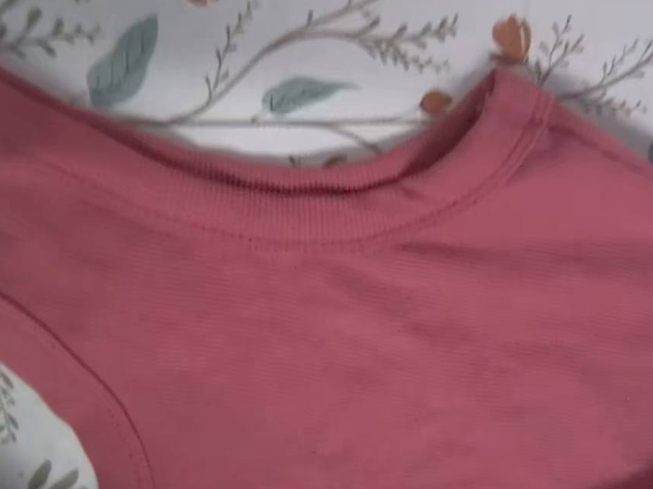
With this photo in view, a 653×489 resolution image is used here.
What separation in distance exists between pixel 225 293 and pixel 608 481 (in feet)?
0.573

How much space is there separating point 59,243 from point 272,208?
0.222ft

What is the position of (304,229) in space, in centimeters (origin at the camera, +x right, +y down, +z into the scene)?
(-0.8, -0.5, 17.4)

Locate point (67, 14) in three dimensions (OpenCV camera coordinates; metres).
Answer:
(-0.077, -0.063, 0.150)

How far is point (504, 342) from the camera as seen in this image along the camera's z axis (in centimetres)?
19.6

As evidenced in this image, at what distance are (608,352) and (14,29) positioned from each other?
23.1cm

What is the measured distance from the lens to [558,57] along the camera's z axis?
18.1cm

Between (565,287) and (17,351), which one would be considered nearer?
(17,351)

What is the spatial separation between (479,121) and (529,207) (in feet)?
0.115

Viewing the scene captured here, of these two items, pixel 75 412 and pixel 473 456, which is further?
pixel 473 456

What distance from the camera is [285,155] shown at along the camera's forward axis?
169mm

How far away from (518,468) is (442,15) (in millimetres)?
163

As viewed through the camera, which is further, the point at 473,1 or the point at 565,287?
the point at 565,287

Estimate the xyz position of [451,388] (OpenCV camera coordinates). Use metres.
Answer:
(0.046, 0.051, 0.195)

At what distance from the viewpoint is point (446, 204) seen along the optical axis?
18.2 cm

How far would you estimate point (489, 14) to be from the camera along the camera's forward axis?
0.174 m

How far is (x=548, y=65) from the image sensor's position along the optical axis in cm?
18.1

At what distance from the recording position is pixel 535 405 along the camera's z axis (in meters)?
0.203

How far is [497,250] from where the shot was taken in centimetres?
18.9

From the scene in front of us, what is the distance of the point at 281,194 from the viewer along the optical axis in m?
0.171
